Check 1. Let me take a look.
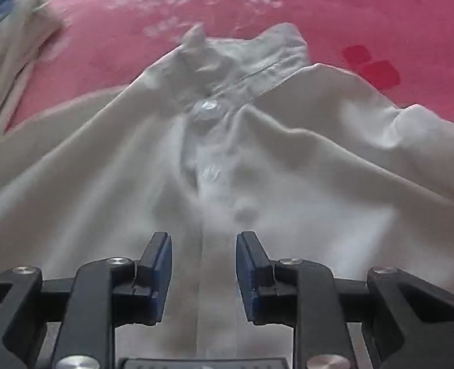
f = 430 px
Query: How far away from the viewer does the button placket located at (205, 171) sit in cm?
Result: About 30.0cm
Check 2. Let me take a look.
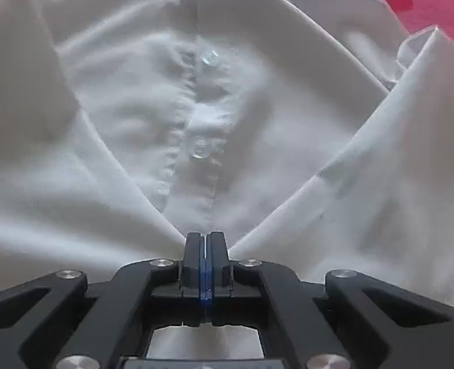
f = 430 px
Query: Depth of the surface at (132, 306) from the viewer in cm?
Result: About 7.8cm
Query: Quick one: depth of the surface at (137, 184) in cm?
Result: About 20.5cm
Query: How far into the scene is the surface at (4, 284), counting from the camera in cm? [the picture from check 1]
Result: About 8.0cm
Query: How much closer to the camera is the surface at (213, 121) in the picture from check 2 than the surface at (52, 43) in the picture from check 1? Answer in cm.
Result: 20.7cm
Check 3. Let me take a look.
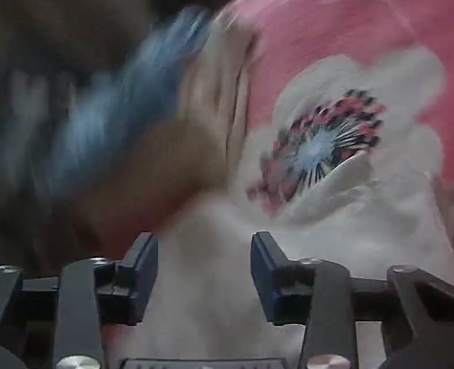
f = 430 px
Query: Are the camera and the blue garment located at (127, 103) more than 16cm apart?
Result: Yes
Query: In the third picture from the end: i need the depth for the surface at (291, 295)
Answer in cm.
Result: About 9.4cm
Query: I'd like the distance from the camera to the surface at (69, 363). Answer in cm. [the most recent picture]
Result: About 5.9cm
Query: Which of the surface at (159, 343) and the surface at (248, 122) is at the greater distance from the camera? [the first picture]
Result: The surface at (248, 122)
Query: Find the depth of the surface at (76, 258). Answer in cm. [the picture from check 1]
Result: About 25.4cm
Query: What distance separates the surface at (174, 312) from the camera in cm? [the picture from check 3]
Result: About 34.2cm
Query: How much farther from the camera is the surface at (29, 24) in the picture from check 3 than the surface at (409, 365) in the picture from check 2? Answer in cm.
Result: 144.0cm
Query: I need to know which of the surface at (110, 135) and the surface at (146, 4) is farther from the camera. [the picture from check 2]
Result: The surface at (146, 4)
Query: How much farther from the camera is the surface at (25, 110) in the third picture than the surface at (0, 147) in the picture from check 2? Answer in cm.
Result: 40.0cm
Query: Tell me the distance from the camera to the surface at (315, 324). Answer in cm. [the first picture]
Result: About 7.2cm
